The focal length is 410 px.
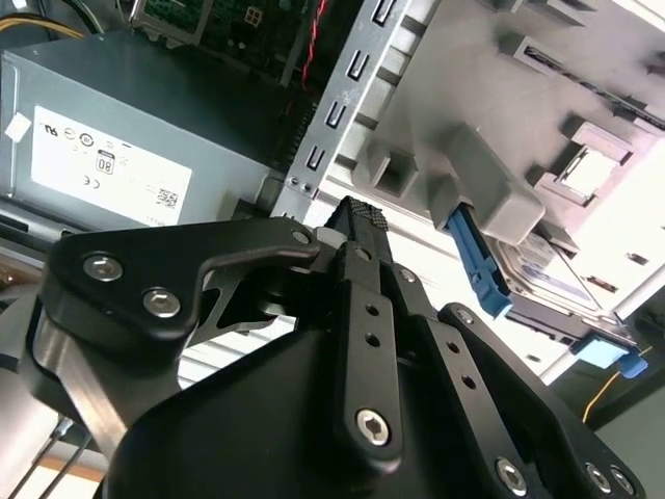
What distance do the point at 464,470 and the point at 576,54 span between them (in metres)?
0.346

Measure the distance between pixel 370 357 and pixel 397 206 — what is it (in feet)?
1.045

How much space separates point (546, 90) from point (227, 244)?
0.325 m

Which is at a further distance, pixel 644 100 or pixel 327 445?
pixel 644 100

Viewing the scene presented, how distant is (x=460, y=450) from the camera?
6.9 cm

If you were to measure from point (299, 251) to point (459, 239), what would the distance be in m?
0.238

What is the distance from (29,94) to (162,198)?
0.246 feet

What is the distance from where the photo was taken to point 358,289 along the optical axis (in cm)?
9.9

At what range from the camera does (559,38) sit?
12.00 inches

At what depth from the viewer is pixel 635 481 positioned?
0.079 m

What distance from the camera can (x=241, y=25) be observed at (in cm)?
29.2

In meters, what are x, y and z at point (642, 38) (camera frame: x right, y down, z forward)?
(0.232, -0.155, 0.303)

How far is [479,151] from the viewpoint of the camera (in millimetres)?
296

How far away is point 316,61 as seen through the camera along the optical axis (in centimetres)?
17.9

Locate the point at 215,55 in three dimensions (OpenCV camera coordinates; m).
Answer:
(-0.084, -0.140, 0.299)

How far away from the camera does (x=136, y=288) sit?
72 mm

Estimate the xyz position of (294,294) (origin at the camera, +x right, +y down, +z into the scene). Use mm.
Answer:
(-10, 12, 110)

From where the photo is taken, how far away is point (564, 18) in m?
0.289

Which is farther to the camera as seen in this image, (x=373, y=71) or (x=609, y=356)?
(x=609, y=356)

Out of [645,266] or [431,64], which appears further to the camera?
[645,266]

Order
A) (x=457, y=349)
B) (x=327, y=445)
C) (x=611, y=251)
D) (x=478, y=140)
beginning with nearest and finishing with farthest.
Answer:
(x=327, y=445) < (x=457, y=349) < (x=478, y=140) < (x=611, y=251)

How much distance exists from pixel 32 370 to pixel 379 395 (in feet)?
0.223

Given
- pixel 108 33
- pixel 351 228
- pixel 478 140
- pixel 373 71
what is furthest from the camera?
pixel 478 140
